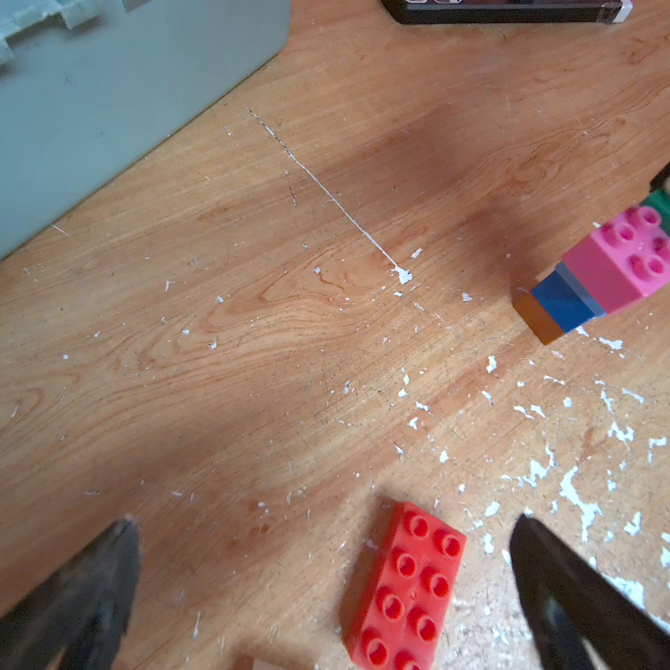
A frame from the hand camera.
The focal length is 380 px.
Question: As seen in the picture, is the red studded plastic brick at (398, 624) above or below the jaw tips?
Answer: below

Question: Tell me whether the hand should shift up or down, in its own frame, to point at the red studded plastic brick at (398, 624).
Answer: down

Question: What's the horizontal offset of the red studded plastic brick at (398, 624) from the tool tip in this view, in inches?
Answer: right: 1.3 in

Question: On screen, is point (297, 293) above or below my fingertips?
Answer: above

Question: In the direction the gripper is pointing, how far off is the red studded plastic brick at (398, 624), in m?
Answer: approx. 0.028 m

